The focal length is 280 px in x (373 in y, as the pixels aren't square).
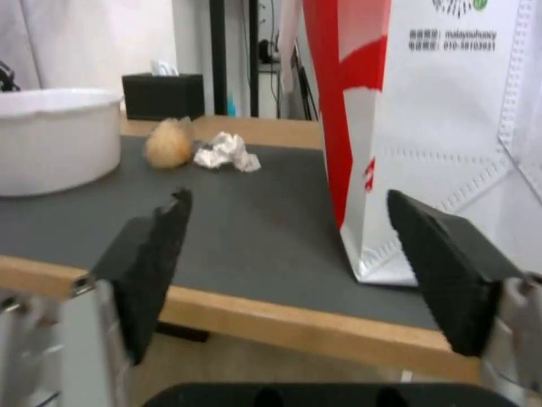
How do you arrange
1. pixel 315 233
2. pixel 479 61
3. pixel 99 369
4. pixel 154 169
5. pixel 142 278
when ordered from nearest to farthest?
pixel 99 369
pixel 142 278
pixel 479 61
pixel 315 233
pixel 154 169

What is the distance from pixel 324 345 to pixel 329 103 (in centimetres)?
17.6

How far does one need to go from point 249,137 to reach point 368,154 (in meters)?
0.491

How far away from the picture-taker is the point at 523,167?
217mm

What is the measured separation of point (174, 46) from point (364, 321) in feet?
2.816

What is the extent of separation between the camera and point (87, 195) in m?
0.418

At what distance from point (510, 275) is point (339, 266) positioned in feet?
0.735

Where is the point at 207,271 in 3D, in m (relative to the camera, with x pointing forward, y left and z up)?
(0.291, 0.069, -0.054)

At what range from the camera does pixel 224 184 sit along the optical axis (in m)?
0.452

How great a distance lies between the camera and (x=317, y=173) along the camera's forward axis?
500mm

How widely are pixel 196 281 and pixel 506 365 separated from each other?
9.93 inches

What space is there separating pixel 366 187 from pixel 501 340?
179 mm

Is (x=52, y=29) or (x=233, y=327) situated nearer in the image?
(x=233, y=327)

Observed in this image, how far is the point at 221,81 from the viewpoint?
101.5cm

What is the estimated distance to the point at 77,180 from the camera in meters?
0.418

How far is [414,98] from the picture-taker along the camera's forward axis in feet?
0.727

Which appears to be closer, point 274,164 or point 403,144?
point 403,144

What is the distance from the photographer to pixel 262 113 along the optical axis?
1.995 metres

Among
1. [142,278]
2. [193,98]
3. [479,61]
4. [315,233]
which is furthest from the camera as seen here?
[193,98]

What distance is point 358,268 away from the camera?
10.62 inches

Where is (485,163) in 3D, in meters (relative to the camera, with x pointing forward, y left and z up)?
(0.220, -0.171, 0.024)

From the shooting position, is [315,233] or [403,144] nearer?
[403,144]

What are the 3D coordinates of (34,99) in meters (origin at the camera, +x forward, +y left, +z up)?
(0.510, 0.443, 0.144)
